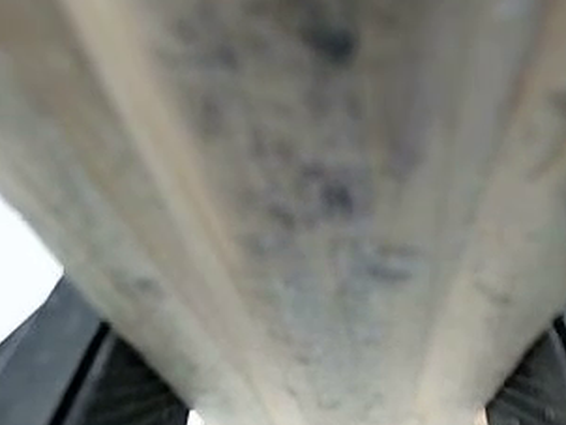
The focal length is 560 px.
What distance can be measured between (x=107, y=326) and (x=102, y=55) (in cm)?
3.5

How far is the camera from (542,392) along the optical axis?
0.197 feet

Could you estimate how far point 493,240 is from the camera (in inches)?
1.86

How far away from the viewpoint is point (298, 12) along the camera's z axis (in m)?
0.033

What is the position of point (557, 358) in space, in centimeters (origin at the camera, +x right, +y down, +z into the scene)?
(2.9, 1.5, 5.7)

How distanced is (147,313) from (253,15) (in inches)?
1.44

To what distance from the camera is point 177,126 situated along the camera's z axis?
0.134 feet

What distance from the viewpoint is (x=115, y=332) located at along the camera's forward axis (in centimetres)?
6.4

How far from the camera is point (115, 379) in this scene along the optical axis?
6.4 cm

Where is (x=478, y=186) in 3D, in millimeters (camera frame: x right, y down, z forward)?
(15, -2, 42)

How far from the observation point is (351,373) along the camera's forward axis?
61mm

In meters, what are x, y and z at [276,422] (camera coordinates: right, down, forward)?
(-0.001, 0.026, 0.072)

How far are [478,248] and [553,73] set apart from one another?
0.018 meters

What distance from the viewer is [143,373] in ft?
0.224

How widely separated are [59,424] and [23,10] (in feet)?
0.137

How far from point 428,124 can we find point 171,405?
51mm

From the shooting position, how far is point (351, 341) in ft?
0.188
